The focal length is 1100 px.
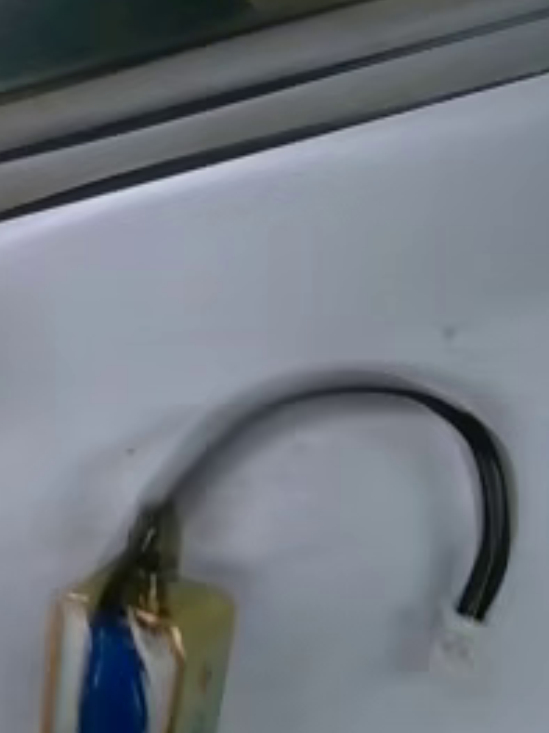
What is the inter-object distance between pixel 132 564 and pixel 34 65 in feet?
0.201

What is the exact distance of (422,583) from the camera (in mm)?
133

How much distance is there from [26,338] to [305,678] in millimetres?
54

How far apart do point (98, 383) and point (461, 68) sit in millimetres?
50

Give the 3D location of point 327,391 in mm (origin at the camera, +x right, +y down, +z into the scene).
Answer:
(6, 3, 125)

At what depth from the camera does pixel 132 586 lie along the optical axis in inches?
4.70

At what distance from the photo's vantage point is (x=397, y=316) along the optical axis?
0.123m

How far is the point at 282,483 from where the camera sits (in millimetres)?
127

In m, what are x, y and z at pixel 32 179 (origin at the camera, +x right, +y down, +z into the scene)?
(-0.024, -0.019, 0.108)

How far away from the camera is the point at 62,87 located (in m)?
0.084

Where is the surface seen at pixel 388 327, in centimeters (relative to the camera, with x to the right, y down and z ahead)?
(1.2, -0.4, 12.4)

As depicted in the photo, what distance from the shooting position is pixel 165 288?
0.119m

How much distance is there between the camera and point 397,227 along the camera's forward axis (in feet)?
0.396

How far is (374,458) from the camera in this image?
128 mm

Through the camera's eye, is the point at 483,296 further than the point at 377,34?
Yes

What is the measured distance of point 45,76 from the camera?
0.082m

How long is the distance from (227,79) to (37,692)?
0.251ft

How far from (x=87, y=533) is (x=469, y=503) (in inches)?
1.75

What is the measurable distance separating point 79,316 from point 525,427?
0.052 meters

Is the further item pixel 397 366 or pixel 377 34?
pixel 397 366
